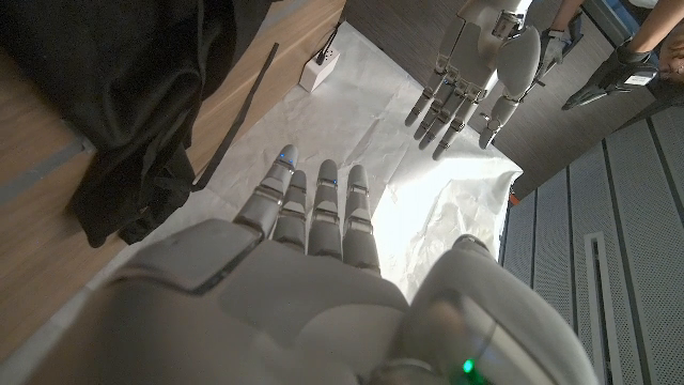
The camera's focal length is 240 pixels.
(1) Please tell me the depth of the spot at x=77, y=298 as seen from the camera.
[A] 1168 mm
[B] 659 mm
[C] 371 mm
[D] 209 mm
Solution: [C]
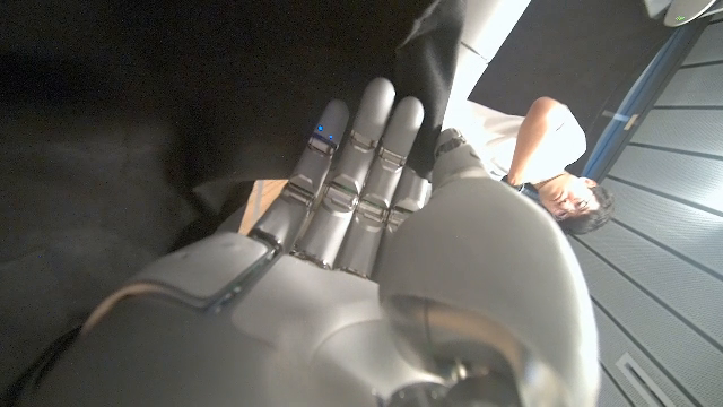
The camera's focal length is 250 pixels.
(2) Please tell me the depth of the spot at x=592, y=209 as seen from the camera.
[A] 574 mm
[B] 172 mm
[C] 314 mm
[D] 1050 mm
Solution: [D]
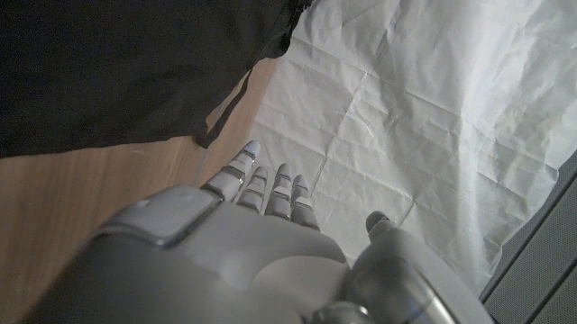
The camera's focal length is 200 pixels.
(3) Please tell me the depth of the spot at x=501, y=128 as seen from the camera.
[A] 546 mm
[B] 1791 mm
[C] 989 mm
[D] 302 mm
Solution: [A]
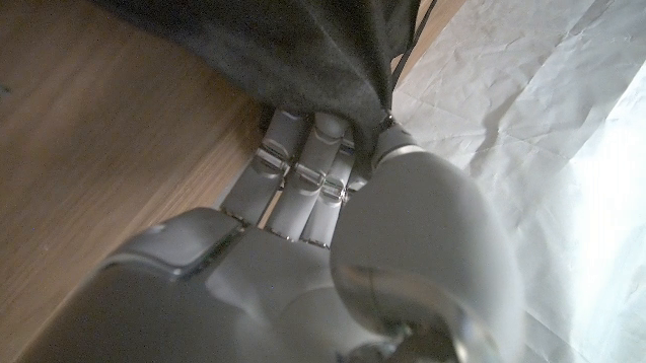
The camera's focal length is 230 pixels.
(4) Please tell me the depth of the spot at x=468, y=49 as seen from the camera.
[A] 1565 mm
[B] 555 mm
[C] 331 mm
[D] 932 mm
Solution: [B]
